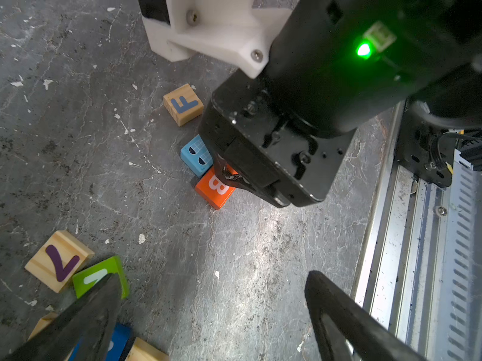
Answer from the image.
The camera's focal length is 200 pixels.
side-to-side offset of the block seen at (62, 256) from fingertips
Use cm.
left 11.0 cm
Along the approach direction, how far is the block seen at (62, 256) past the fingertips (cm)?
approx. 4.3 cm
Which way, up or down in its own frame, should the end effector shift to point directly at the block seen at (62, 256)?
down
